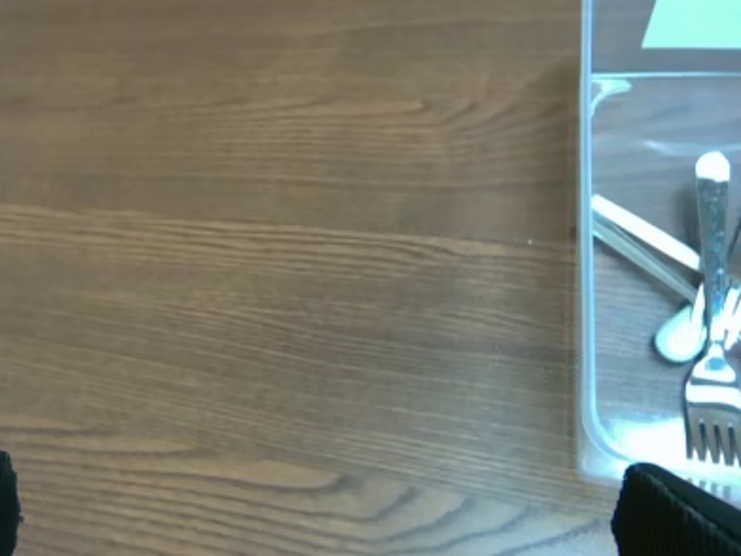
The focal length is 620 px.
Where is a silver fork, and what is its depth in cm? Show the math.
Pixel: (711, 389)
Edges: (699, 160), (717, 462)
Span in the image = √((717 - 699)² + (462 - 160)²) = 303 px
True span ≈ 17.2 cm
Depth = focal length × true span / span in the image = 620 × 17.2 / 303 = 35.2 cm
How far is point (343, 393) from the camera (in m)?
0.371
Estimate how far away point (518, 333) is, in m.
0.369
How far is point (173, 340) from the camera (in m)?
0.413
